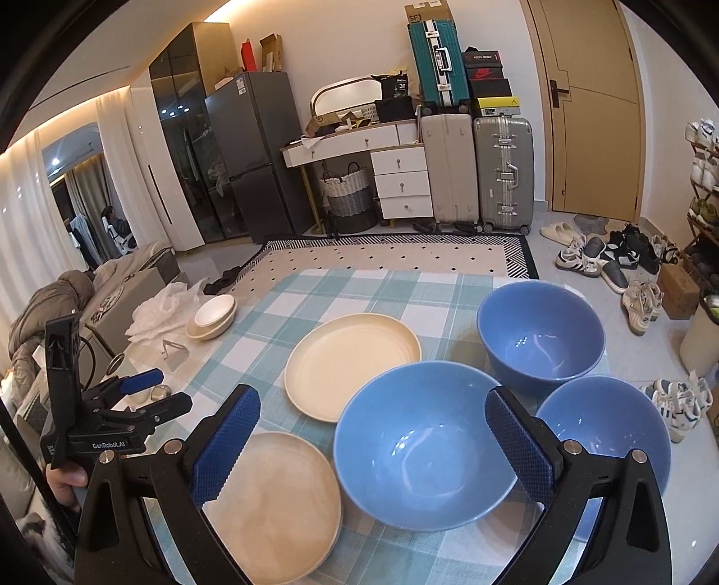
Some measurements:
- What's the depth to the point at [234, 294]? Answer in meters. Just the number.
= 1.949
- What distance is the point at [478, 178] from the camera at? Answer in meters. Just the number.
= 1.668
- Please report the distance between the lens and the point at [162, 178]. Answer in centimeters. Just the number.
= 259.2
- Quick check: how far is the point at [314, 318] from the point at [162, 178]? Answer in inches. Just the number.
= 136.1
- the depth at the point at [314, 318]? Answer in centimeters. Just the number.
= 59.4
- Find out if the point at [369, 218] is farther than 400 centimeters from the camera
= Nope
